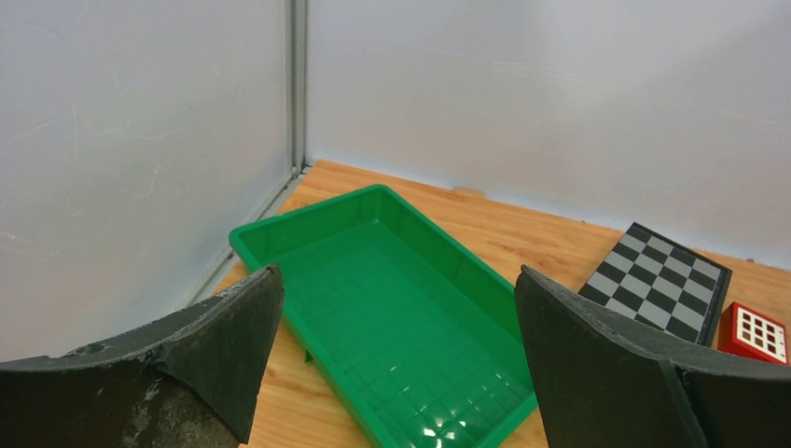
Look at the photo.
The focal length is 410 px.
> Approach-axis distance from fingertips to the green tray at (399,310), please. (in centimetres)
15.9cm
